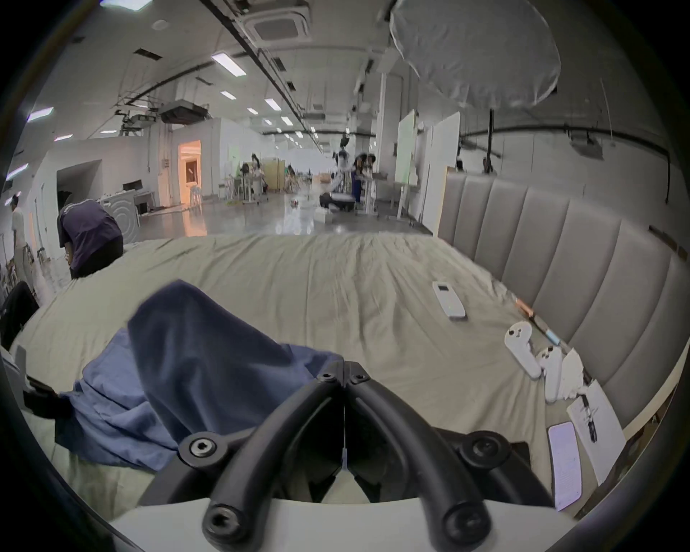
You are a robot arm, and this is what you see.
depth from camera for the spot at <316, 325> 37.7 centimetres
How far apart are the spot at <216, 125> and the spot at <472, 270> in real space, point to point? 767.5 centimetres
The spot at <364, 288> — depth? 50.5 centimetres
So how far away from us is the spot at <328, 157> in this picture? 595.1 centimetres
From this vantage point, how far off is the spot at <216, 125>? 447.9 centimetres
